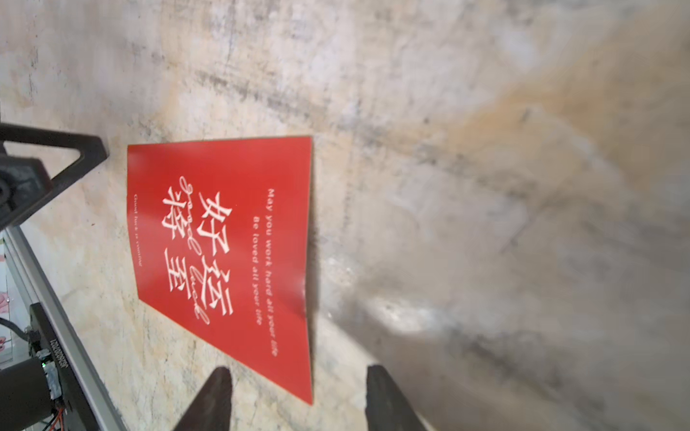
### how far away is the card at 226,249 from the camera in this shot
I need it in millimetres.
roughly 132 mm

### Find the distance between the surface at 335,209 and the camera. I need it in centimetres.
roughly 10.5 cm

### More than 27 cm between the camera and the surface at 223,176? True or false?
false

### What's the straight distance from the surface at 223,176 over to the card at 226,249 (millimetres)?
roughly 29 mm

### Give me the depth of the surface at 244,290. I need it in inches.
roughly 5.1 in

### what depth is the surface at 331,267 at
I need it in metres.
roughly 0.109 m

